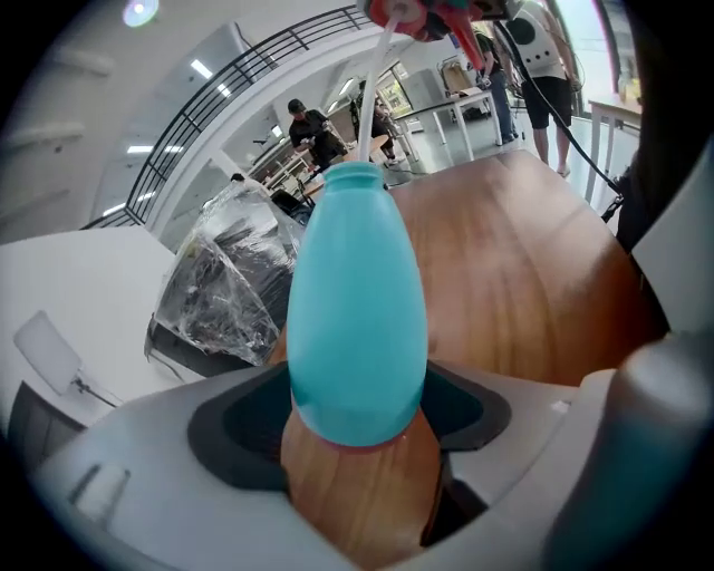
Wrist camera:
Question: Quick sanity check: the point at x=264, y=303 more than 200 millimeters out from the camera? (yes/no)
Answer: yes

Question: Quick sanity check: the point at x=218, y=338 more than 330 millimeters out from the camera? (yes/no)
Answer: yes

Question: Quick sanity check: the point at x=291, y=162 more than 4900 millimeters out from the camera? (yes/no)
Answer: no

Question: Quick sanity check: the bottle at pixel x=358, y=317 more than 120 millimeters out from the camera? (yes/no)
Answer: no

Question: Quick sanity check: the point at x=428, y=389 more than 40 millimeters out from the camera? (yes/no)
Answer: yes

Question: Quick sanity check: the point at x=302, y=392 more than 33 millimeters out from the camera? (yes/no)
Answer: yes

